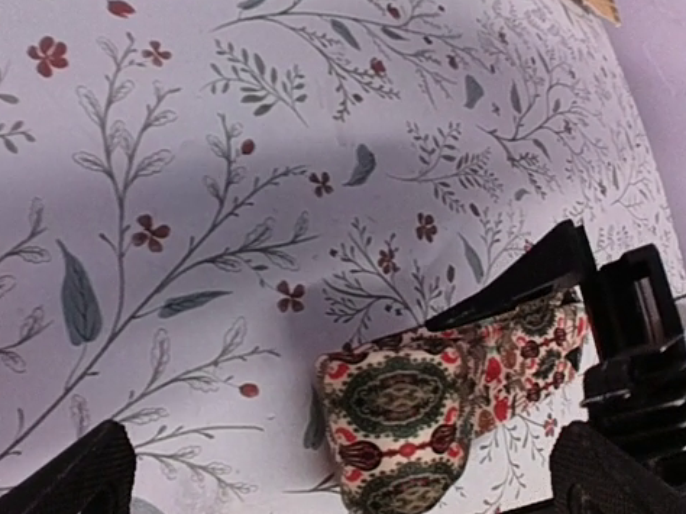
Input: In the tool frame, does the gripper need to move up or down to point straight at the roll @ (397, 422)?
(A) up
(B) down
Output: (B)
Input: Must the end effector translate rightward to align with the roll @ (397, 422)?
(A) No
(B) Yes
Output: (B)
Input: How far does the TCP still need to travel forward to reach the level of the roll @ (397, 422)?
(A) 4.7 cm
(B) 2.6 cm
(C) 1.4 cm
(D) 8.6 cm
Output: (A)
